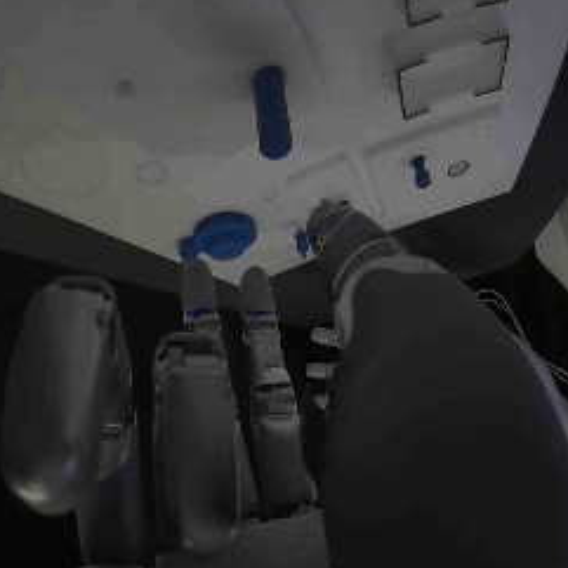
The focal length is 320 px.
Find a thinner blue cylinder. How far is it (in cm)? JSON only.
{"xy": [276, 140], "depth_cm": 13.6}
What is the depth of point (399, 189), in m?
0.292
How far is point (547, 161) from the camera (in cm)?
28.2
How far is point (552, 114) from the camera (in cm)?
21.1
